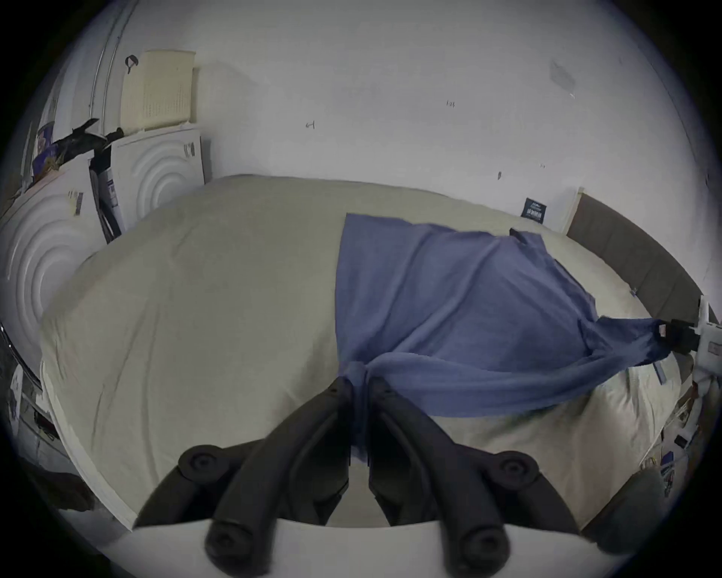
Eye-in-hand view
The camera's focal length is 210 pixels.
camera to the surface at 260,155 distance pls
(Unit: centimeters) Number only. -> 89.4
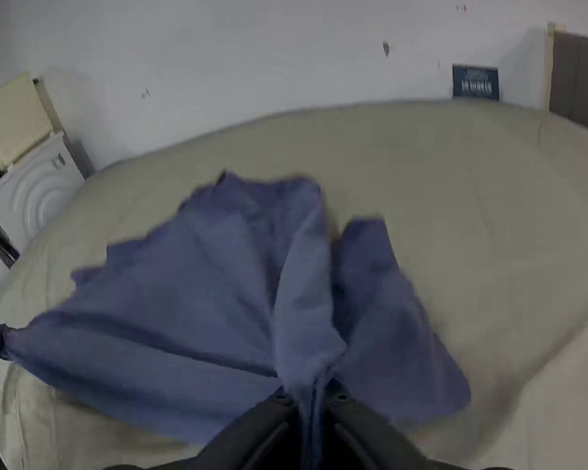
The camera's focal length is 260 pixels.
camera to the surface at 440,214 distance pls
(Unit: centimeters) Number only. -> 26.5
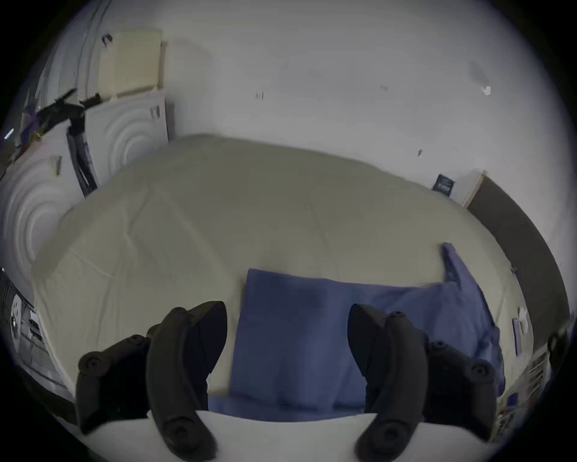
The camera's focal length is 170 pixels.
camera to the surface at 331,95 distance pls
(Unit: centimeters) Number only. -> 68.2
